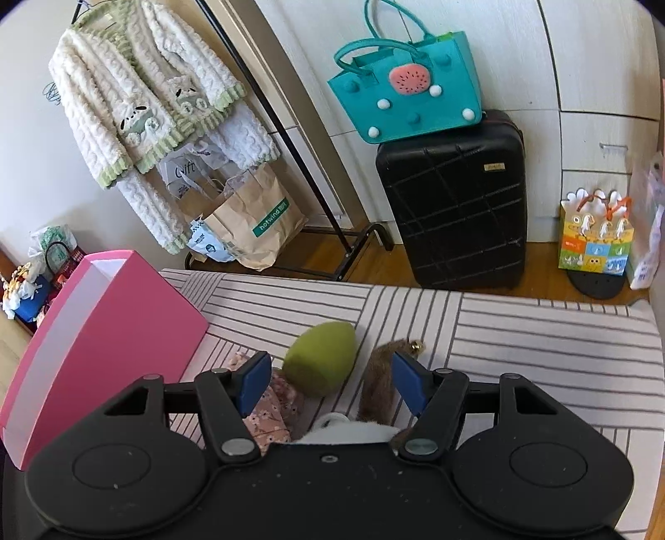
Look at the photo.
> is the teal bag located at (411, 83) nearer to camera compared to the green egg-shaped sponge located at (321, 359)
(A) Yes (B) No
B
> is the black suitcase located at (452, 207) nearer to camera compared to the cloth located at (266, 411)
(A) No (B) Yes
A
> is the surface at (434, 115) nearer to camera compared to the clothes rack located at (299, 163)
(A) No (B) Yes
B
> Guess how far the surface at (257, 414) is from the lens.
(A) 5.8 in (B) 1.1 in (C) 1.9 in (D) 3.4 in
A
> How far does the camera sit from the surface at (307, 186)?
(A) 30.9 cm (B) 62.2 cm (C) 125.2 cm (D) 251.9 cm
C
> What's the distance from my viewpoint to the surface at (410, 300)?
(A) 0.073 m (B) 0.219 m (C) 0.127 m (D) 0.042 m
B
